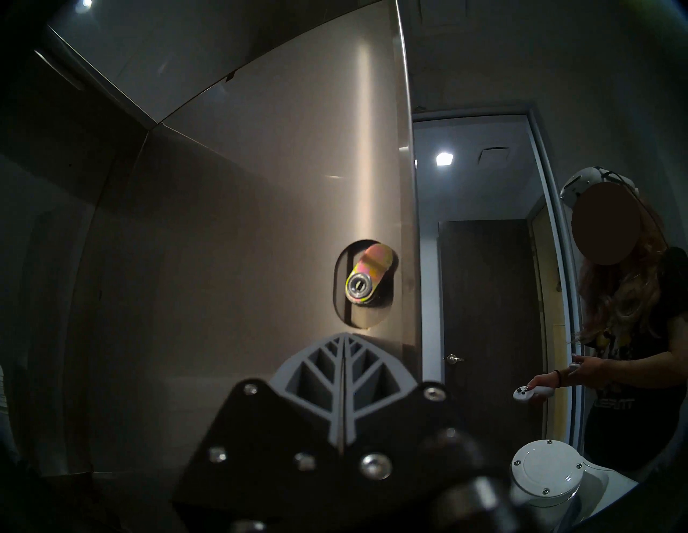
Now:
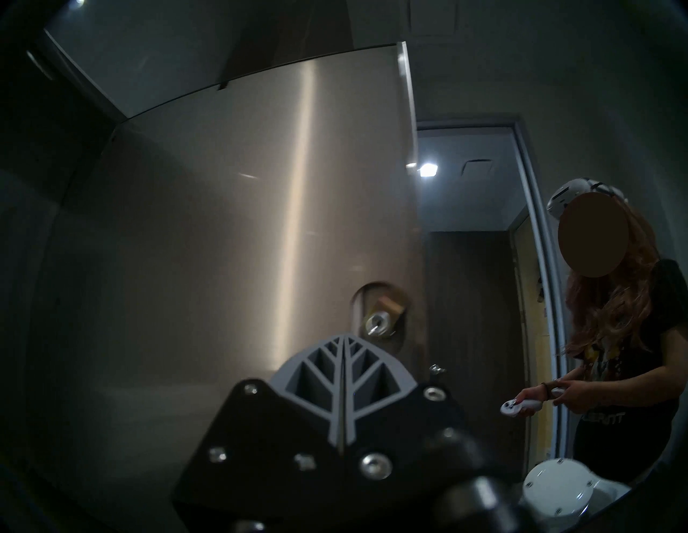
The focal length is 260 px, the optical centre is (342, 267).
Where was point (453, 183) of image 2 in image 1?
[469, 172]
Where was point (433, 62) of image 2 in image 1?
[446, 51]
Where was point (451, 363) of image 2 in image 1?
[470, 351]
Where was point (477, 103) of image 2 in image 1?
[491, 91]
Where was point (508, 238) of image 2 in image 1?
[526, 227]
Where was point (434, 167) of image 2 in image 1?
[450, 156]
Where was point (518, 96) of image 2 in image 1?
[532, 83]
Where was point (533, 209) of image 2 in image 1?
[549, 198]
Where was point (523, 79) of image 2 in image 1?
[536, 67]
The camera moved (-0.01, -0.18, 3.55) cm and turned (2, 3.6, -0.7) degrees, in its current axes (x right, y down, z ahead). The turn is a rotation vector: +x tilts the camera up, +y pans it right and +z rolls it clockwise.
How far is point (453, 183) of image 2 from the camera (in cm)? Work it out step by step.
Match in image 1: (469, 172)
Lens distortion: small
With the camera's turn undone = (469, 172) rotated by (-2, -3.6, 0.7) degrees = (449, 186)
Disparity in x = 449 - 453 = -4 px, too small to triangulate
Depth by eye ≈ 239.3 cm
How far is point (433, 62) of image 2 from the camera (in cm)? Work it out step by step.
Match in image 1: (446, 51)
Lens distortion: too large to triangulate
Depth by eye ≈ 129.3 cm
